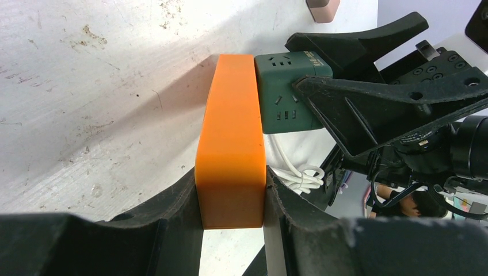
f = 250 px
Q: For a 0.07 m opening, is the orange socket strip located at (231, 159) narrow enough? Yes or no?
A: Yes.
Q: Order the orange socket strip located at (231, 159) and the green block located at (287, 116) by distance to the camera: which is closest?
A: orange socket strip
